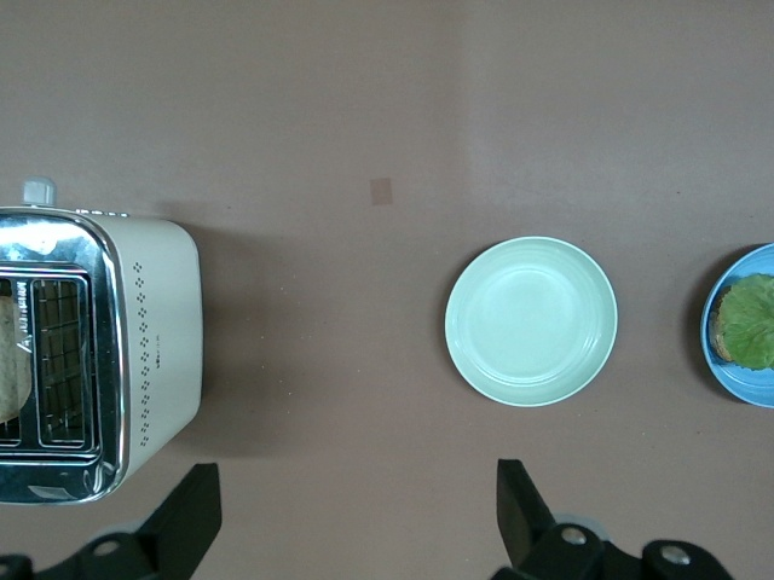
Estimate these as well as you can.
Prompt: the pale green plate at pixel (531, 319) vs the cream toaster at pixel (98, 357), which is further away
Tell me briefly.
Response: The pale green plate, I'd say.

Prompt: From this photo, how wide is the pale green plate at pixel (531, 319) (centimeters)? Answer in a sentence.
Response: My estimate is 20.1cm.

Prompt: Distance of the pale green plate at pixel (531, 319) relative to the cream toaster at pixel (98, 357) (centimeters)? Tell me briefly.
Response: Best guess: 44.0cm.

